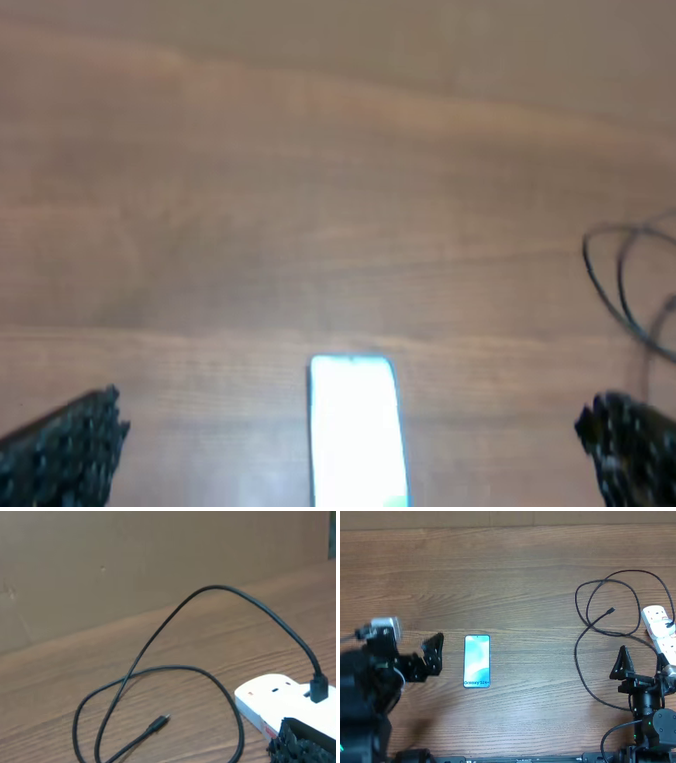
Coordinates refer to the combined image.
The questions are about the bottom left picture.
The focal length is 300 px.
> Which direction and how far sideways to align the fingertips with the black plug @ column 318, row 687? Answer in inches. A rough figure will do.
right: 6 inches
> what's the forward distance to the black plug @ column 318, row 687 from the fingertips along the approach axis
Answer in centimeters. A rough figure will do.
14 centimeters
